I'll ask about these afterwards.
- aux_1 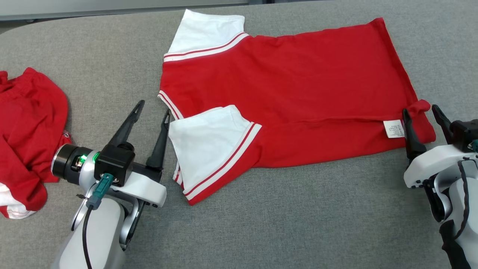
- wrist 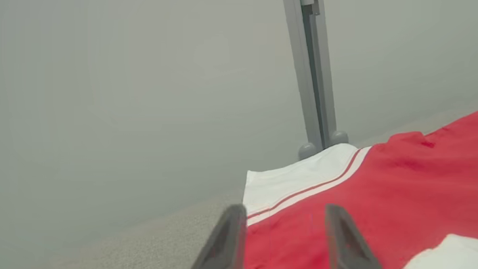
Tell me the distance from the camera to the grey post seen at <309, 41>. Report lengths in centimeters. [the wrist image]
61.5cm
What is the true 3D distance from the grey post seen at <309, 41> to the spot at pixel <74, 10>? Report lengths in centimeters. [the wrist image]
36.1cm
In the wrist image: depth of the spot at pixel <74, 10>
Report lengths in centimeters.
52.0cm
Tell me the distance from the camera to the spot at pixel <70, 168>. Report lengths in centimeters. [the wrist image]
58.1cm
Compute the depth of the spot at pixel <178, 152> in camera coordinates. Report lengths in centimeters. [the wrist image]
61.2cm
